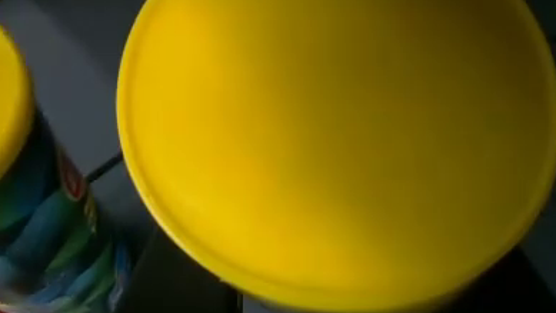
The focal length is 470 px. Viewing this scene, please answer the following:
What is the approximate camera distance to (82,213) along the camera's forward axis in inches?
7.08

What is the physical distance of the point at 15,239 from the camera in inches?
5.44

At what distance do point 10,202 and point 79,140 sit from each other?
9.03 inches

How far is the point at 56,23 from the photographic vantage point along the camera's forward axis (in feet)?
1.26

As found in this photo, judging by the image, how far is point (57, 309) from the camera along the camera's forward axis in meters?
0.21

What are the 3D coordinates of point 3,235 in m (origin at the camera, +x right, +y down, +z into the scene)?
(-0.076, 0.022, 0.133)

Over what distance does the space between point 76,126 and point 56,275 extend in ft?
0.62

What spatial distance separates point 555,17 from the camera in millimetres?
241

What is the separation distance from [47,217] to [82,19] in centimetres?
29.0

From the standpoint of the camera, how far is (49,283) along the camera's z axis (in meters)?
0.18

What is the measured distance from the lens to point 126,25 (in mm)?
392

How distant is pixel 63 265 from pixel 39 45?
259 mm

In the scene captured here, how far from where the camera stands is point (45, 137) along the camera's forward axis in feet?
0.45

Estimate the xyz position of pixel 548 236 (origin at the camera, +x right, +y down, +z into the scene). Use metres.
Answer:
(0.196, 0.058, 0.346)

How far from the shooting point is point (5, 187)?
12.0cm

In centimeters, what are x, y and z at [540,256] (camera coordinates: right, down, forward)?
(18.7, 7.1, 34.1)
